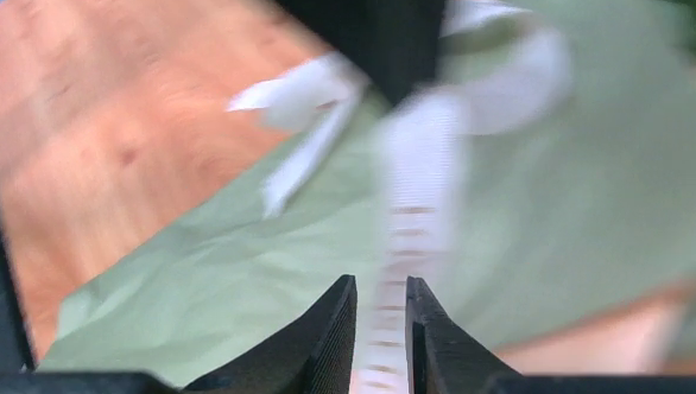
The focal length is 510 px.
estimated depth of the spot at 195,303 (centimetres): 27.0
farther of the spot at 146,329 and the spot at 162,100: spot at 162,100
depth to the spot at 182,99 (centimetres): 43.0
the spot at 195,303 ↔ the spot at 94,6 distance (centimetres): 41.0
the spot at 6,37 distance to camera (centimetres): 58.5
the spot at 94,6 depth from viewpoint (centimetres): 54.9
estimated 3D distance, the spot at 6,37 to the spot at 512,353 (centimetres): 62.4
